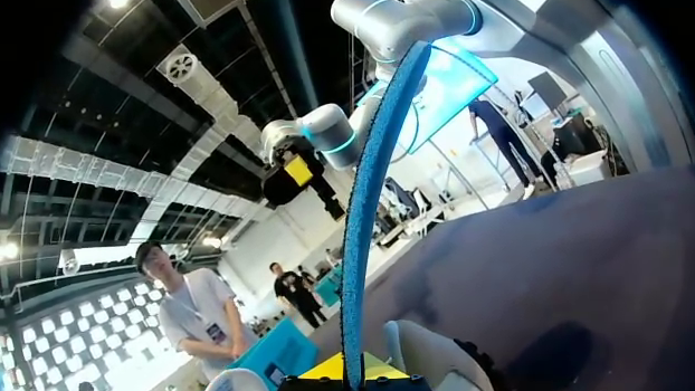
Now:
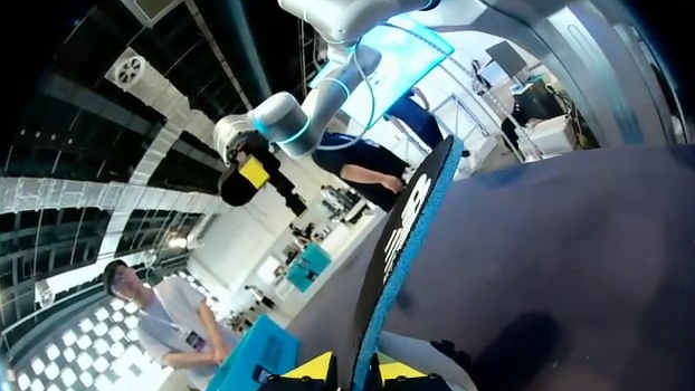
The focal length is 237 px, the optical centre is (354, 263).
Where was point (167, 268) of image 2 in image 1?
[197, 264]
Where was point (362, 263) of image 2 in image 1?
[392, 282]
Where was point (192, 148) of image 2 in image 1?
[237, 152]
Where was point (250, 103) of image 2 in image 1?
[298, 115]
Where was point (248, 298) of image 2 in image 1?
[274, 307]
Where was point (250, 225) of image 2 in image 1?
[286, 236]
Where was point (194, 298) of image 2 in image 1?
[223, 293]
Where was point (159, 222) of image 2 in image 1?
[195, 219]
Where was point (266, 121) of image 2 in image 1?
[313, 129]
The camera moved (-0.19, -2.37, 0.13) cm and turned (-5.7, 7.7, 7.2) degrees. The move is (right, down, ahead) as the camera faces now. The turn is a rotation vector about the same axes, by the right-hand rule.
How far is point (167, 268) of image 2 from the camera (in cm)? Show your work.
In image 1: (197, 264)
Lens distortion: too large to triangulate
Depth ≈ 608.7 cm
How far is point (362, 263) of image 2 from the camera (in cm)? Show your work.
In image 1: (392, 282)
Lens distortion: small
Without the rotation = (392, 282) rotated by (5.7, -7.7, -7.2) degrees = (360, 255)
Parallax in y = 255 − 263 = -8 px, too small to triangulate
Depth ≈ 74.3 cm
